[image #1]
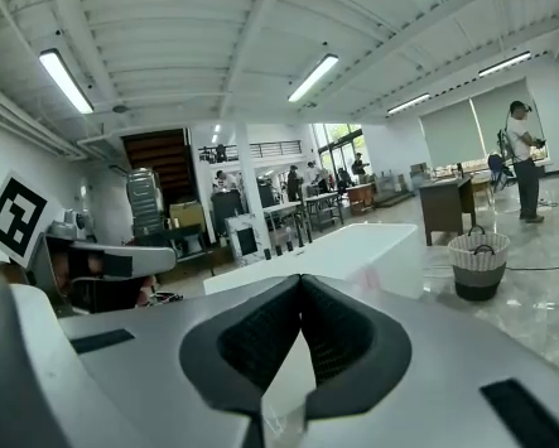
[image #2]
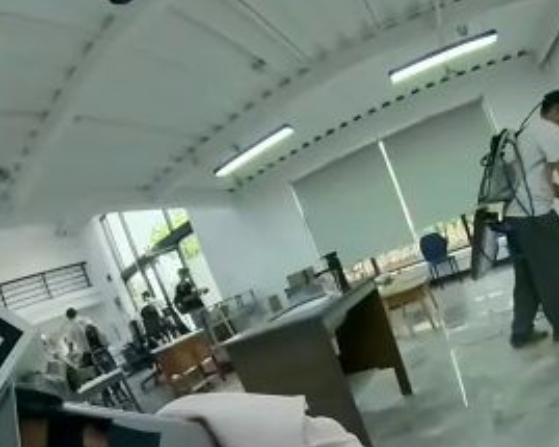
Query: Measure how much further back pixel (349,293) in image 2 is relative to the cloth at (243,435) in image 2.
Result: Compared with the cloth at (243,435) in image 2, pixel (349,293) in image 2 is farther from the lens by 117cm.
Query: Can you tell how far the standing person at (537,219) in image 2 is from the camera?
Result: Looking through the camera, the standing person at (537,219) in image 2 is about 138cm away.
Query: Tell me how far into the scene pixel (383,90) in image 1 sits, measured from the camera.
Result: Measured from the camera, pixel (383,90) in image 1 is 326cm away.
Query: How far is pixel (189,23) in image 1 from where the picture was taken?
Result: From the lens, pixel (189,23) in image 1 is about 120cm away.
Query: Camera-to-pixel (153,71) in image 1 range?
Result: The depth at pixel (153,71) in image 1 is 177cm.
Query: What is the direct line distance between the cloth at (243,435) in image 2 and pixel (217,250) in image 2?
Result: Measured in 3D, the distance from the cloth at (243,435) in image 2 to pixel (217,250) in image 2 is 543cm.
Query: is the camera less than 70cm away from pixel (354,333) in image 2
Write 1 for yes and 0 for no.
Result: 0
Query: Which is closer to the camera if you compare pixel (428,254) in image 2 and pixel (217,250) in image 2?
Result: When pixel (428,254) in image 2 and pixel (217,250) in image 2 are compared by distance to the camera, the closer is pixel (428,254) in image 2.
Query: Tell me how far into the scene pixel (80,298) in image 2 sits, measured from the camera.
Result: The depth at pixel (80,298) in image 2 is 518cm.
